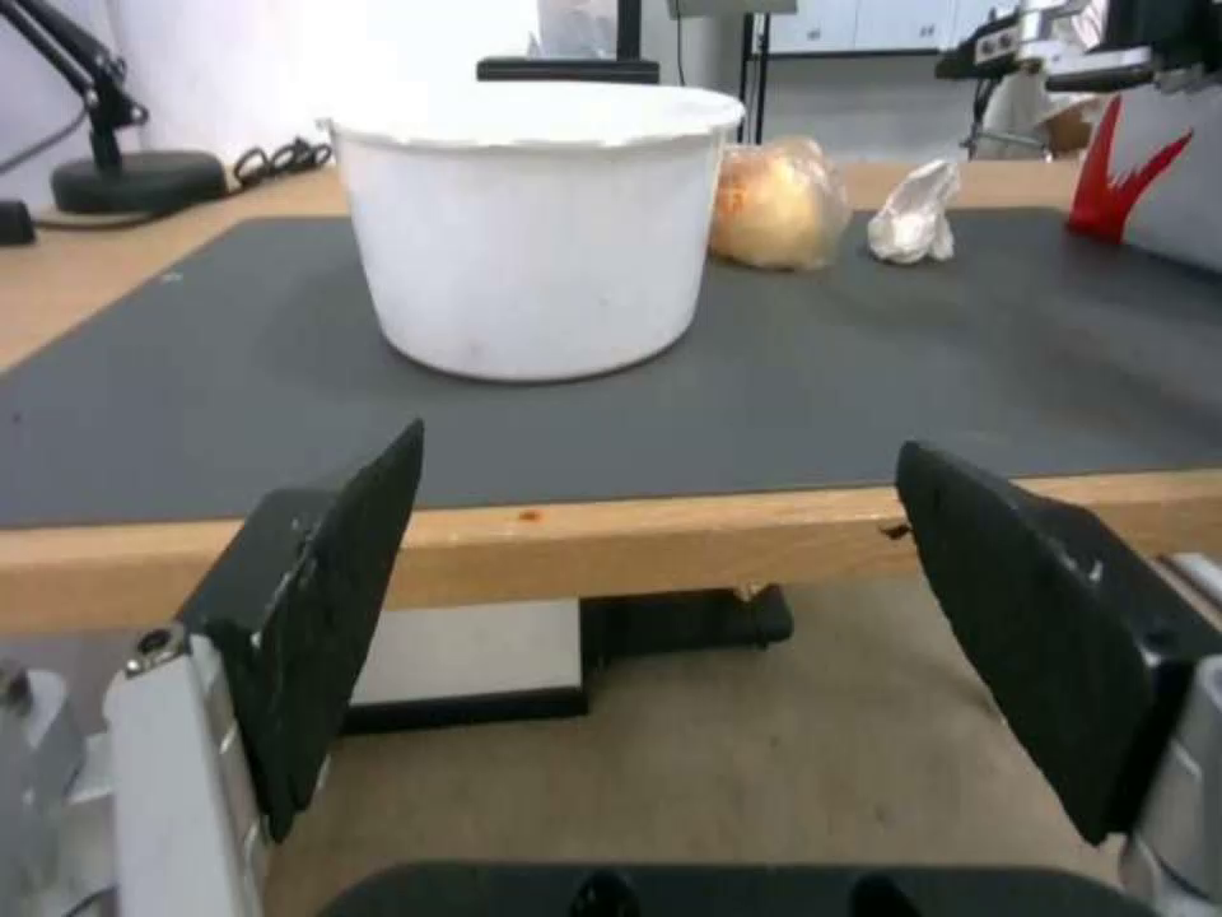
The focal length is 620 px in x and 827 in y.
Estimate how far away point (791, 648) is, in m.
1.280
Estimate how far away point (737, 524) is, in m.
0.244
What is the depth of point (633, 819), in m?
1.015
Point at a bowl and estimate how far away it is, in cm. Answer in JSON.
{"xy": [528, 242], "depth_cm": 27.5}
